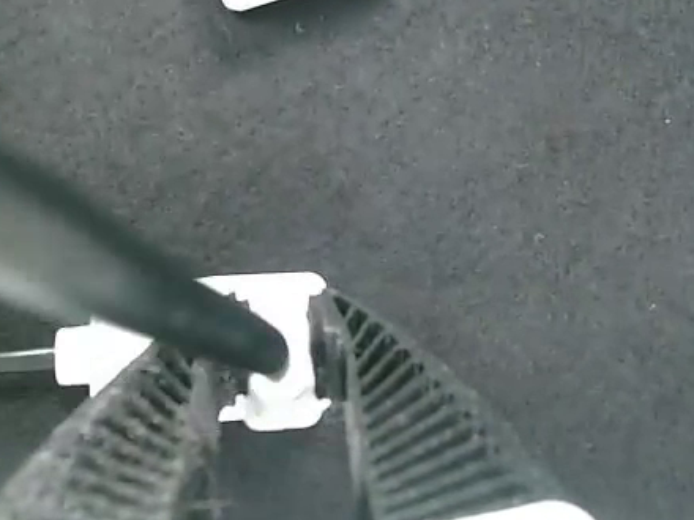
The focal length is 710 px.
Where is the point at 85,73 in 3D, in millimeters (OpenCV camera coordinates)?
(-60, -43, 162)

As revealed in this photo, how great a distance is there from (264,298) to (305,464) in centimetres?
5.3

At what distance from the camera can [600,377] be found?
17.8 cm

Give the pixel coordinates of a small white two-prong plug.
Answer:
[251,295]

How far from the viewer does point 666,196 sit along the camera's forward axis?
185 millimetres

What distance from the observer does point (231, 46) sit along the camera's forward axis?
16.9 cm

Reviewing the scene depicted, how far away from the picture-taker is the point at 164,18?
16.6 cm

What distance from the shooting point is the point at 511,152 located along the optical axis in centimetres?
17.9

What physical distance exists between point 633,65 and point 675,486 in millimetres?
106

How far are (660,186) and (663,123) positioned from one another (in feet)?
0.055

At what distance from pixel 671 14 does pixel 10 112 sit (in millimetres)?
168

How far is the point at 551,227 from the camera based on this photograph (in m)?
0.179

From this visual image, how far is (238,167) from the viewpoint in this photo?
16.7 cm

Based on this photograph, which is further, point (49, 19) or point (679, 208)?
point (679, 208)

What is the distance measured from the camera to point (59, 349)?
0.149 metres

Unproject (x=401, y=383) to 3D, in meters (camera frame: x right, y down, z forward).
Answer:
(0.008, 0.018, 0.104)
